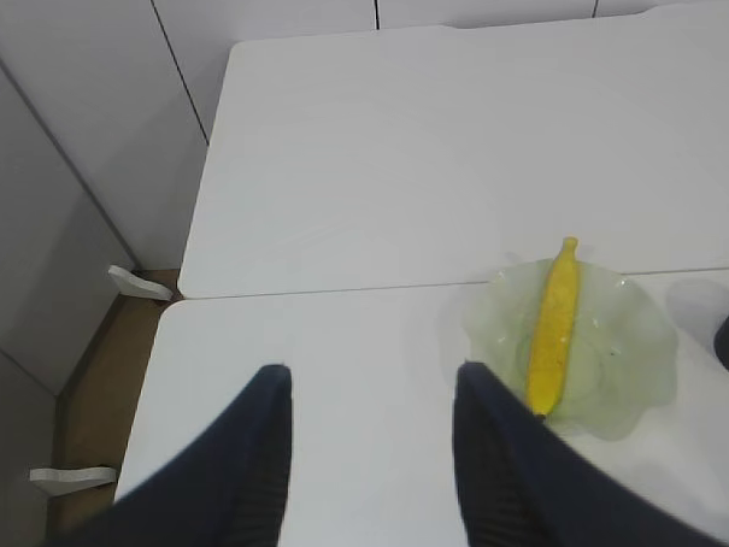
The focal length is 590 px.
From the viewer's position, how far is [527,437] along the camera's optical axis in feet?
0.291

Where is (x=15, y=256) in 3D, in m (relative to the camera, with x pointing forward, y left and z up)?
(1.263, 0.740, 0.038)

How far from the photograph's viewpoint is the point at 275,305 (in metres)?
0.753

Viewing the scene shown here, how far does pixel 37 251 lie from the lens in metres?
1.325

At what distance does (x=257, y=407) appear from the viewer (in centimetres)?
9.8

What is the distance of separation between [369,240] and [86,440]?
99.5 cm

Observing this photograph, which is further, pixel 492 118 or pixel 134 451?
pixel 492 118

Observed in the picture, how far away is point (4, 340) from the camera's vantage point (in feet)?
4.130

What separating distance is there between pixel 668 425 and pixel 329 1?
878 mm

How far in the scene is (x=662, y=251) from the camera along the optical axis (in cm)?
75.0

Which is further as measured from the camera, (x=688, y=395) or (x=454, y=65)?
(x=454, y=65)

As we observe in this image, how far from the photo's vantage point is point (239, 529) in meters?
0.081

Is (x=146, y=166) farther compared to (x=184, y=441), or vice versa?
(x=146, y=166)

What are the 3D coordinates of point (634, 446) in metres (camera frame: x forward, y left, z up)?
(0.612, -0.272, -0.174)

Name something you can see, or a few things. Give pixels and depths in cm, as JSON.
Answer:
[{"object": "plate", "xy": [636, 343], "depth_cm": 65.4}, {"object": "banana", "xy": [552, 330], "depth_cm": 65.7}]

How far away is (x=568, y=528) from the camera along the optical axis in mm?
67

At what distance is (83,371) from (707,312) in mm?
1391

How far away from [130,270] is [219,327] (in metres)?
1.078
